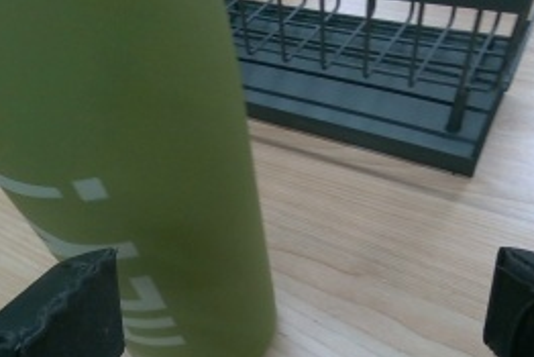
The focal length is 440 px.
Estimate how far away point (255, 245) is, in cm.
15.2
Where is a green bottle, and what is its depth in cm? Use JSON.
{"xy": [88, 88], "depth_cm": 8.3}
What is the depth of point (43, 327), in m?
0.065
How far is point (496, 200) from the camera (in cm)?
24.9
